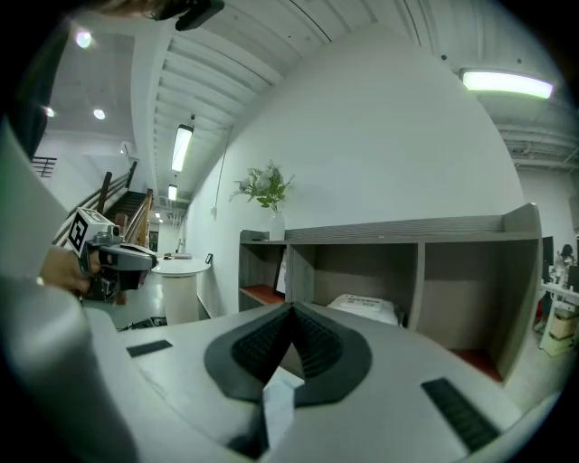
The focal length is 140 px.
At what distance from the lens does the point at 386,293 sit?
0.311 meters

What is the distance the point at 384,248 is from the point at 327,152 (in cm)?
41.5

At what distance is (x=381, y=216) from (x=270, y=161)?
64.4 centimetres

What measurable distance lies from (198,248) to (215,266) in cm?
98.4

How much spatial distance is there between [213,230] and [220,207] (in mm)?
298

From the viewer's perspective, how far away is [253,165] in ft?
3.016

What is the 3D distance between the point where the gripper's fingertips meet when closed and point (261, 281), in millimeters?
618

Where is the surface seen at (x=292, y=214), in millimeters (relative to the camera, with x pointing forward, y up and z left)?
(588, 82, -7)

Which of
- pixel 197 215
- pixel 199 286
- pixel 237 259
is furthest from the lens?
pixel 197 215

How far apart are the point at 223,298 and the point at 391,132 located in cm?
150.7

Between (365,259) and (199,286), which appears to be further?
(199,286)

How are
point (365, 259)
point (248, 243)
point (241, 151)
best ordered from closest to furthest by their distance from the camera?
point (365, 259), point (248, 243), point (241, 151)

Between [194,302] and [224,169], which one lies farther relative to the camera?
[224,169]

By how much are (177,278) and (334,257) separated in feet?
3.491

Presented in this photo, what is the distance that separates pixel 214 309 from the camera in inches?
48.78

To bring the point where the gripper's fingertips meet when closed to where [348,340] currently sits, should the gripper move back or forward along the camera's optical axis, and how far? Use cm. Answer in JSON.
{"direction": "back", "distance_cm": 5.7}

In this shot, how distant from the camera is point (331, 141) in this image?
0.484m

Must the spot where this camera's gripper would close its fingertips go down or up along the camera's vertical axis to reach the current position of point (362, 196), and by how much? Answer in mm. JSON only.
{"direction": "up", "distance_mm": 168}

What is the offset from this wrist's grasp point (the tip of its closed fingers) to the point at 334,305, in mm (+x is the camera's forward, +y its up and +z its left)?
(214, -131, -118)

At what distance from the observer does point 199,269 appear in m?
1.011

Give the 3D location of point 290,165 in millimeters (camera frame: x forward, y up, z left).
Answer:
(636, 336, 1)

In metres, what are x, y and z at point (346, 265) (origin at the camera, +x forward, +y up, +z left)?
(0.402, -0.099, -0.174)

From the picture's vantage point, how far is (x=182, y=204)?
429.2cm

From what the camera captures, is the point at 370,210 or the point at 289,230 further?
the point at 289,230

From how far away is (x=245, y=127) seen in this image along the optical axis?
1.212m

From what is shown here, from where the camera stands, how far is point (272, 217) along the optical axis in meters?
0.562

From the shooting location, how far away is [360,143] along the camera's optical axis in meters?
0.402
